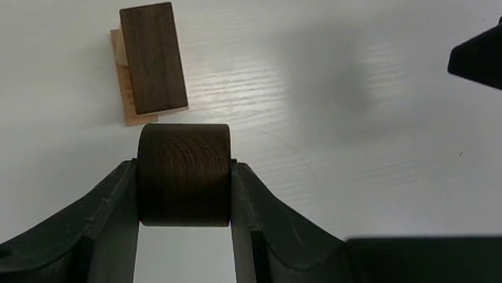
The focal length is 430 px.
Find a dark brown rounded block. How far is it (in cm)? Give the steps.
Location: (183, 168)
Endpoints: (183, 124), (183, 224)
Span in pixels = 224 - 124 = 100 px
Real span ≈ 3.4 cm
Depth = focal length * real span / span in pixels = 430 * 3.4 / 100 = 14.6 cm
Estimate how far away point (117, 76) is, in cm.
34.2
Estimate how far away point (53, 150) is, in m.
0.339
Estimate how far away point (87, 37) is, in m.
0.341
